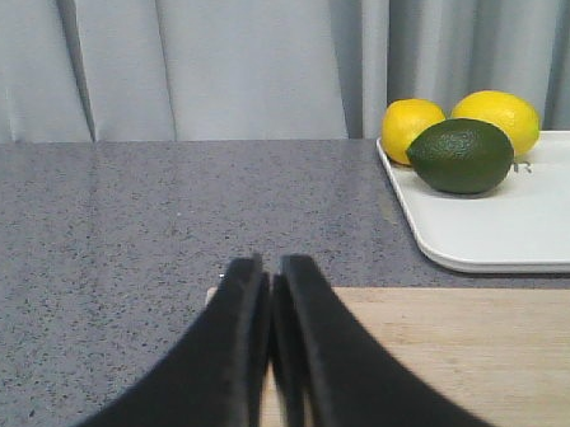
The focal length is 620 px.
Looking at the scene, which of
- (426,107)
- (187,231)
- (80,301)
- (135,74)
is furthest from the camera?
(135,74)

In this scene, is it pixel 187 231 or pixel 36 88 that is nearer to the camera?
pixel 187 231

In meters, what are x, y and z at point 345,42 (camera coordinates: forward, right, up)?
(0.662, 0.066, 0.185)

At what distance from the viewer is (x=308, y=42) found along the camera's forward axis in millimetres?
646

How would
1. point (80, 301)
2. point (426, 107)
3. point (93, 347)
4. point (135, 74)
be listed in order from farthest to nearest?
point (135, 74), point (426, 107), point (80, 301), point (93, 347)

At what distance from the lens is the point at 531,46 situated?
0.663m

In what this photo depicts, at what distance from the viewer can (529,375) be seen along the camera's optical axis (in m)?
0.328

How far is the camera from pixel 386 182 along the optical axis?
585 mm

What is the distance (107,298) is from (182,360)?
0.351 metres

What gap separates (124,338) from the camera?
1.242 feet

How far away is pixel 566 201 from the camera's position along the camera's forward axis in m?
0.540

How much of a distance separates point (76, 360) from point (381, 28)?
0.456 meters

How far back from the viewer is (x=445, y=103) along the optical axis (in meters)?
0.710

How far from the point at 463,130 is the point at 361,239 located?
0.134 meters

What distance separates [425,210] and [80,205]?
0.296 meters

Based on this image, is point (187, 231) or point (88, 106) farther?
point (88, 106)

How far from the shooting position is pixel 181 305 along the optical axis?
407 millimetres

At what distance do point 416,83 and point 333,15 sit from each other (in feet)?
0.414

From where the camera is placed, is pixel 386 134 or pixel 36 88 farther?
pixel 36 88

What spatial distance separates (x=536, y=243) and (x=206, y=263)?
244 millimetres

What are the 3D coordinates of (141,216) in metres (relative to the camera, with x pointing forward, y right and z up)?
(0.523, -0.120, -0.003)

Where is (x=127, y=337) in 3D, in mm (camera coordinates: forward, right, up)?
(380, -94, -73)

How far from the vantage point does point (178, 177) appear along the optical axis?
1.959 feet
